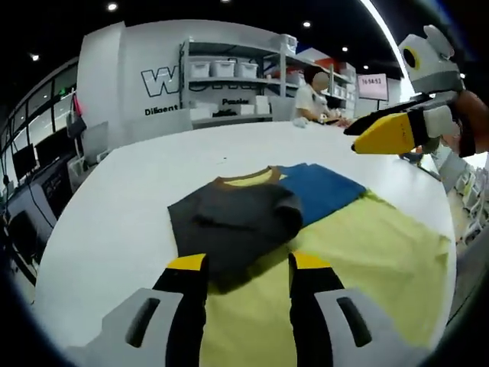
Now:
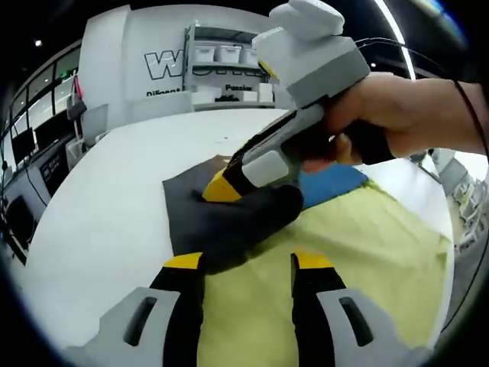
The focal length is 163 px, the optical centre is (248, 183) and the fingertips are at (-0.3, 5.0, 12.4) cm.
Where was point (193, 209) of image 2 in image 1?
[198, 228]
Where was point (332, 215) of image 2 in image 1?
[331, 230]
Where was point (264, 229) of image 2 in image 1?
[266, 244]
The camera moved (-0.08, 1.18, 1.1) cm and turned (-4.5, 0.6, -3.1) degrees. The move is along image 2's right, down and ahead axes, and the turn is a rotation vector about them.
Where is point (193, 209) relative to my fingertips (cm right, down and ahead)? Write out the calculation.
Match in image 1: (198, 228)
Lens distortion: small
Corrected for the turn = (198, 228) rotated by (4.5, -0.6, 3.1) degrees = (195, 212)
Shift in y = 212 − 209 = 3 px, too small to triangulate
Depth by eye ≈ 17.1 cm
Right of the camera ≈ -6.0 cm
Down from the camera ≈ 2.9 cm
From the fingertips = (right, down, depth) − fingertips = (-6.0, 2.9, 17.1) − (-0.3, 5.0, 12.4) = (-5.7, -2.1, 4.7) cm
Would the fingertips close on that exact spot? no
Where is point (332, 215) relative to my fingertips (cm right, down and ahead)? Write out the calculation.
Match in image 1: (331, 230)
Lens distortion: too large to triangulate
Depth by eye ≈ 17.7 cm
Right of the camera ≈ 10.4 cm
Down from the camera ≈ 4.0 cm
From the fingertips = (right, down, depth) − fingertips = (10.4, 4.0, 17.7) − (-0.3, 5.0, 12.4) = (10.7, -1.0, 5.3) cm
Would the fingertips close on that exact spot? no
